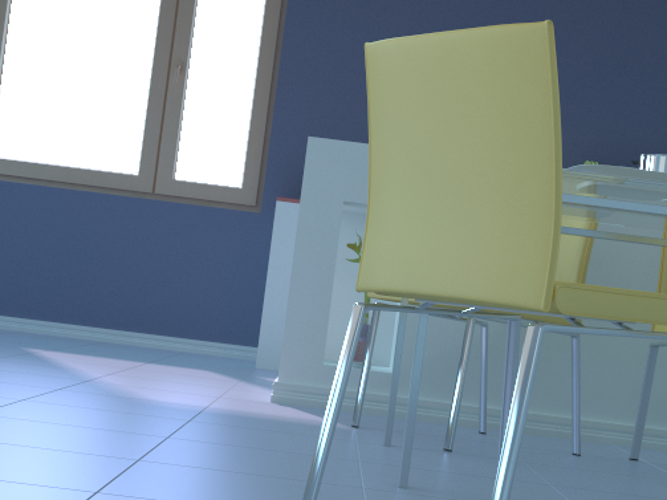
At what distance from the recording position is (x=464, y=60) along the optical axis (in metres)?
1.59

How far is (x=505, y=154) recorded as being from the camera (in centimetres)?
156

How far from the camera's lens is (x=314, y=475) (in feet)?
5.70

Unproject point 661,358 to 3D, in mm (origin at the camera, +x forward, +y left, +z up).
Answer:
(3494, -978, -325)

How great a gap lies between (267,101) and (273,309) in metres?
1.21

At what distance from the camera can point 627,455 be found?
319cm

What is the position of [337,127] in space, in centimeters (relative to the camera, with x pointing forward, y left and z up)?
(574, -2, 59)

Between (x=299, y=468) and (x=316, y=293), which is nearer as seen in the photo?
(x=299, y=468)

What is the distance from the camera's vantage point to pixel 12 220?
5725 millimetres

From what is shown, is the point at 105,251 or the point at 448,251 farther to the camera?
the point at 105,251

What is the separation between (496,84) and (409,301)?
55.5 inches

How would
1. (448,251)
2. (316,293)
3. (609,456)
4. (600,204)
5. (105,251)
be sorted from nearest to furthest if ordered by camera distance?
(448,251), (600,204), (609,456), (316,293), (105,251)

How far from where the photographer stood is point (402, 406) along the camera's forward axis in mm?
3479

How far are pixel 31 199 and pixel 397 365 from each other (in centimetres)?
347

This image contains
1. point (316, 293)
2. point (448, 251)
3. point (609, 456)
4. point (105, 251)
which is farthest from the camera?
point (105, 251)

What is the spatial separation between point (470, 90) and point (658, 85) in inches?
174

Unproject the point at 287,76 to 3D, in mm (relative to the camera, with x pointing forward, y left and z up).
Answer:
(5754, 225, 844)

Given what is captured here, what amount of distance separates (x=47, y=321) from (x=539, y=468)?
359 centimetres

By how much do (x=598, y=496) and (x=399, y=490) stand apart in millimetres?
468

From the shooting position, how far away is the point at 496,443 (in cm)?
307

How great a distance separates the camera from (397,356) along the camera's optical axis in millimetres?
2704

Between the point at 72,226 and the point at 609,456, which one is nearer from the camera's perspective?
the point at 609,456

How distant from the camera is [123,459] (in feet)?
6.57
